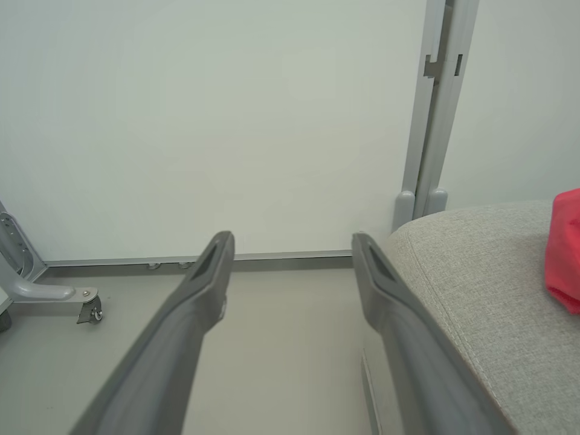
Say how far the caster at (88, 308) is from the pale wall panel at (197, 120). I need it in meters. -> 0.499 metres
camera-to-pale wall panel at (197, 120) minus camera-to-grey seat at (487, 302)? I need it in meters. -> 0.315 metres
camera distance: the caster at (88, 308) less than the surface at (310, 52)? Return a boolean. -> false
Is the surface at (261, 214) nearer to the camera than the surface at (471, 17), or the other way round? -> the surface at (471, 17)
i need the depth for the surface at (15, 67)
I need it in meters. -> 0.517 metres
